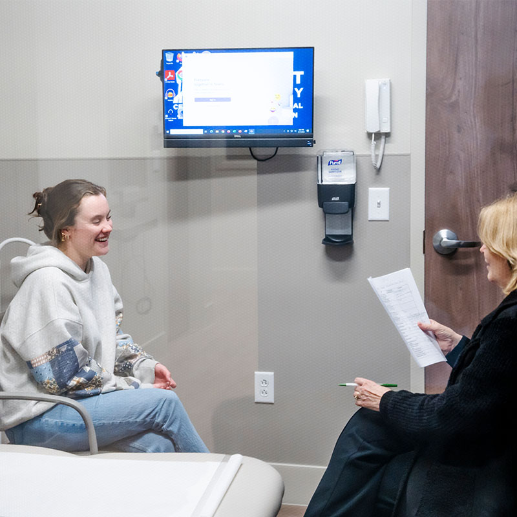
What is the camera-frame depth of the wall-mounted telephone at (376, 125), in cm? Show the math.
Opposite edges: (378, 79), (378, 172)
Real size across the line of sight ≈ 30.6 cm
Size in the image = 172 − 79 = 93 px
Focal length ≈ 640 px
Distance from the camera = focal length × real size / size in the image = 640 × 30.6 / 93 = 210.6 cm
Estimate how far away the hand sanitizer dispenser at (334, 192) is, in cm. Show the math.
Opposite edges: (336, 151), (336, 245)
Real size across the line of sight ≈ 31.7 cm
Size in the image = 245 − 151 = 94 px
Distance from the camera = focal length × real size / size in the image = 640 × 31.7 / 94 = 215.8 cm
